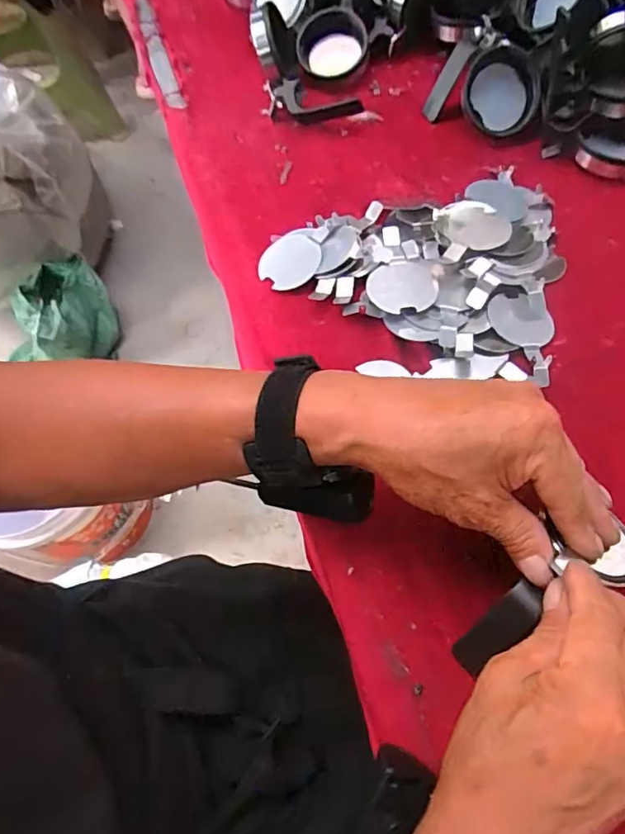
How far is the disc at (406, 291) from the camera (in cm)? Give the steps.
Edges: (365, 287), (438, 287)
Physical size ≈ 5.8 cm
Apparent size = 438 − 365 = 73 px
Focal length ≈ 530 px
Distance from the camera = focal length × physical size ÷ apparent size = 530 × 5.8 ÷ 73 = 42.1 cm
